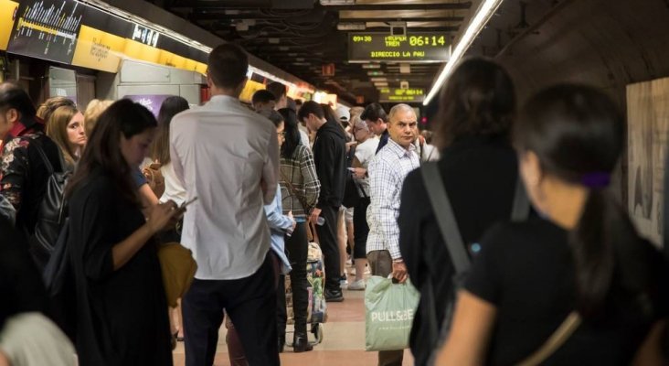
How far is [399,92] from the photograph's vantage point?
4869 centimetres

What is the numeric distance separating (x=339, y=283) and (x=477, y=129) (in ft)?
22.5

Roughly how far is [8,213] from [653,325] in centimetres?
349

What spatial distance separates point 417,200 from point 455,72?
401 millimetres

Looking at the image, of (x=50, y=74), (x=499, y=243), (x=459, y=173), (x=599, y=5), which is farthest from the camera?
(x=599, y=5)

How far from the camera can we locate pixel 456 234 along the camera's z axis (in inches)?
107

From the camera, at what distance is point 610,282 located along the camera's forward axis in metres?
2.10

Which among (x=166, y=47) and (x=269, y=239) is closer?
(x=269, y=239)

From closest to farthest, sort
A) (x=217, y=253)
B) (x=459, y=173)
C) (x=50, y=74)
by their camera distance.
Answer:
(x=459, y=173) → (x=217, y=253) → (x=50, y=74)

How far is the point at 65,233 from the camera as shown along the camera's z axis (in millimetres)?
3799

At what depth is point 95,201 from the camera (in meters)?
3.66

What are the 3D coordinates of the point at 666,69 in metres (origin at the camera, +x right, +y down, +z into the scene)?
(3.75, -1.28, 11.71)

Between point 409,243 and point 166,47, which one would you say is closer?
point 409,243

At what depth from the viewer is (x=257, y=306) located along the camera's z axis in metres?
4.58

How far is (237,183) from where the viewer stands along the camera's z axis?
4539 mm

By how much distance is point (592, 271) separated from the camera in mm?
2072

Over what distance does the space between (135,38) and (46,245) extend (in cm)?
840

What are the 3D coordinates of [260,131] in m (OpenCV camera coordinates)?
(-0.33, -0.23, 4.59)

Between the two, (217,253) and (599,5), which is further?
(599,5)

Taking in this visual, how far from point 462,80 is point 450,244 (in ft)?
1.55

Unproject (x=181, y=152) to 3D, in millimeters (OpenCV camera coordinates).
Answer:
(-681, -136, 4609)

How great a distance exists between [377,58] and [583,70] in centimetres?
400

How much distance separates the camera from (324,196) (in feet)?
30.5
